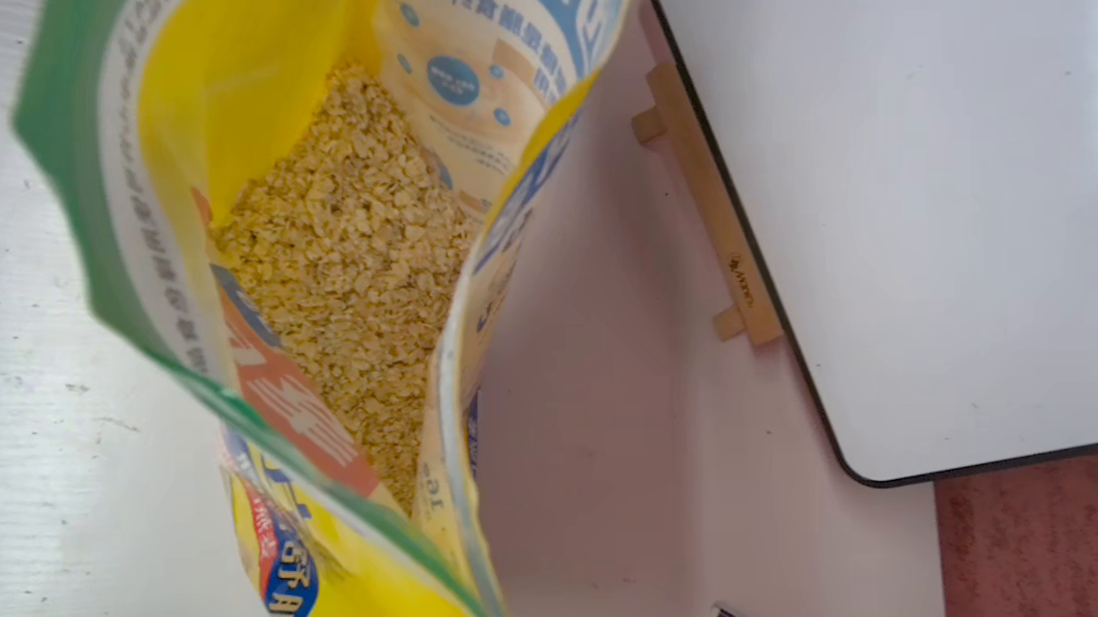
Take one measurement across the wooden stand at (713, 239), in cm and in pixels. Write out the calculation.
True size ≈ 18.7 cm
Opposite edges: (647, 79), (757, 346)
Size in pixels = √((757 − 647)² + (346 − 79)²) = 289 px
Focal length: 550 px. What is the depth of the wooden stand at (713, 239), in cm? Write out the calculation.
Depth = focal length × true size ÷ size in pixels = 550 × 18.7 ÷ 289 = 35.6 cm
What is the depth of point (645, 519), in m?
0.384
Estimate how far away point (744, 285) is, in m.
0.376
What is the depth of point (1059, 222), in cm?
29.0
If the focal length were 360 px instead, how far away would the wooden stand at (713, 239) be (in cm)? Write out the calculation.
Depth = focal length × true size ÷ size in pixels = 360 × 18.7 ÷ 289 = 23.3 cm
